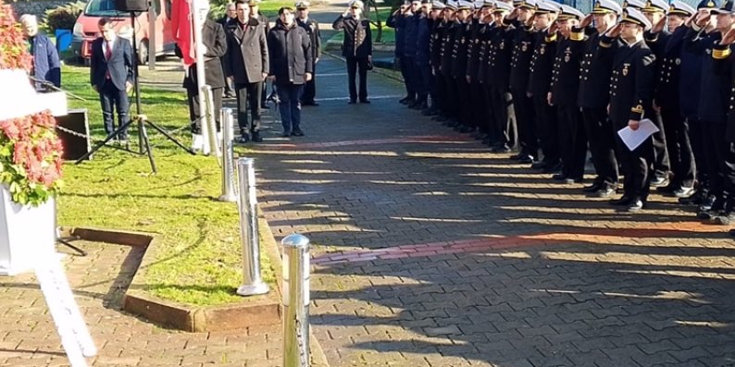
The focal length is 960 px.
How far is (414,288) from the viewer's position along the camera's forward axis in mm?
7030

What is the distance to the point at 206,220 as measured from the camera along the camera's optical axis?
8.84 m

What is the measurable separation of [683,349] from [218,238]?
4.08 metres

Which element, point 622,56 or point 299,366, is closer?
point 299,366

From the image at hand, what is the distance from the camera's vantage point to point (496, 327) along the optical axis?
6129 mm

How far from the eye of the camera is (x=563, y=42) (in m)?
10.4

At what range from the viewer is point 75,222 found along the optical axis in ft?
29.3

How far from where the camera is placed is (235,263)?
7343 mm

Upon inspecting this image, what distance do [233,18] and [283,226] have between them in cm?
544

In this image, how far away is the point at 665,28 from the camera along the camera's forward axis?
959cm

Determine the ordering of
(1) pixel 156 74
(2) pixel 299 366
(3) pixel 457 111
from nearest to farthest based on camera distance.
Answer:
(2) pixel 299 366 < (3) pixel 457 111 < (1) pixel 156 74

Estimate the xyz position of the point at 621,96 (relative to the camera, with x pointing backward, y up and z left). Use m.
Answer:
(-9.11, 0.84, -2.46)

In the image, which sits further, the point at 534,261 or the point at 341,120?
the point at 341,120

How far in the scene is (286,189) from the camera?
10.8 m

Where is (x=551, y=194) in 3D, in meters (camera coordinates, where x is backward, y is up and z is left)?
(-10.06, -0.12, -1.95)

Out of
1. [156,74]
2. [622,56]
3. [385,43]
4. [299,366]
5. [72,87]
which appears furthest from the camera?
[385,43]

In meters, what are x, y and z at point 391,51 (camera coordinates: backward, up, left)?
(-30.33, 4.21, -0.75)

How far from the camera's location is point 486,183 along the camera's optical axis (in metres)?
10.8

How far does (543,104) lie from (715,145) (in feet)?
9.05

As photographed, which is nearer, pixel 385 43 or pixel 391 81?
pixel 391 81

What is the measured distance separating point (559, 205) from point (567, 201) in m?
0.23

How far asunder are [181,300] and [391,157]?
21.5ft

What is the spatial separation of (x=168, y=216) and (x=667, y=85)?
499cm
